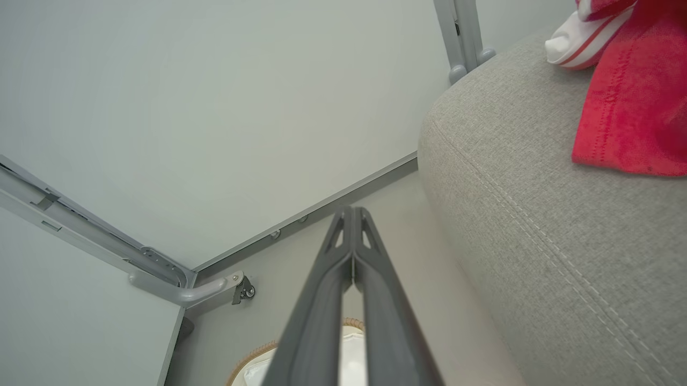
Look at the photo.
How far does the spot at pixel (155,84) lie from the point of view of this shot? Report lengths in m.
0.515 meters
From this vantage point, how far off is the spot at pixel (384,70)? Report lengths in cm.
56.9 centimeters
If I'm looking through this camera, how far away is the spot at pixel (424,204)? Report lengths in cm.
66.9 centimeters
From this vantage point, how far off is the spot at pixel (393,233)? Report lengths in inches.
25.8 inches
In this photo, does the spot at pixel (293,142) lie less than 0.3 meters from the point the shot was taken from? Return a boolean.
false
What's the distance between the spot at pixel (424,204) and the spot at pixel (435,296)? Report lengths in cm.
23.6 centimeters
